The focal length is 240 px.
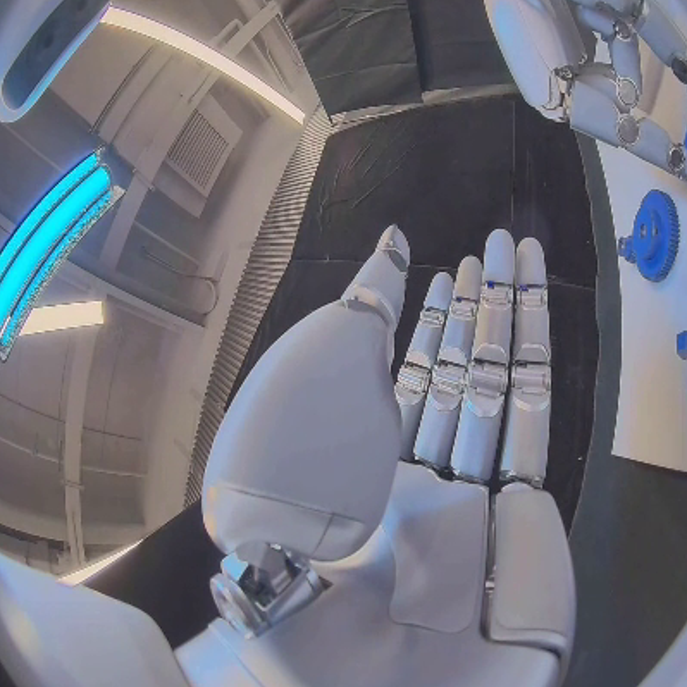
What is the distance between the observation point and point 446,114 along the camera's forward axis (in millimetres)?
850

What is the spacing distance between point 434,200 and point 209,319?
1695mm

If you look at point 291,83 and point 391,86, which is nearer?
point 391,86

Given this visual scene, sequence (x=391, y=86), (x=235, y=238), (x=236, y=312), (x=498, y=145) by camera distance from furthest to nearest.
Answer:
(x=235, y=238) > (x=236, y=312) > (x=391, y=86) > (x=498, y=145)

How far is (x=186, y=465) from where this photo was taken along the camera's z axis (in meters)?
1.417

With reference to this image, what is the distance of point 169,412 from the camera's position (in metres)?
1.606

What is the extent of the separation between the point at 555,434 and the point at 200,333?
2146 millimetres

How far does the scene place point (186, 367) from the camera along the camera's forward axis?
1.700 m

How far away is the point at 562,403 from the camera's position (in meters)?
0.462

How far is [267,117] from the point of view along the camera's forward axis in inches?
77.44

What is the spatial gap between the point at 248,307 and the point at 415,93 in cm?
137.4

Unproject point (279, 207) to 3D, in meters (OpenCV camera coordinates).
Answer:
(-0.423, -0.697, 1.381)

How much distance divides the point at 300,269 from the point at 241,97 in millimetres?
2064

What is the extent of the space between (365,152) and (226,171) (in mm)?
1618

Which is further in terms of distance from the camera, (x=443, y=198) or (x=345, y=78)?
(x=345, y=78)

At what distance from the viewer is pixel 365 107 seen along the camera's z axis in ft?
3.617

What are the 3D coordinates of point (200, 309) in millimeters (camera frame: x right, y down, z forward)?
(-1202, -215, 1754)

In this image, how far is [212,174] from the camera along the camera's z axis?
183.5 cm

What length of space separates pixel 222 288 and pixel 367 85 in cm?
149.3

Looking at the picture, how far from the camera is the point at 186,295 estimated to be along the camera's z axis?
1815 mm

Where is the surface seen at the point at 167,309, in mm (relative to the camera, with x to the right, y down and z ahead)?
(-1496, -209, 1668)

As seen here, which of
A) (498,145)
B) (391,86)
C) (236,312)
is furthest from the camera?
(236,312)

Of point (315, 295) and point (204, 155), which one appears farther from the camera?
point (204, 155)
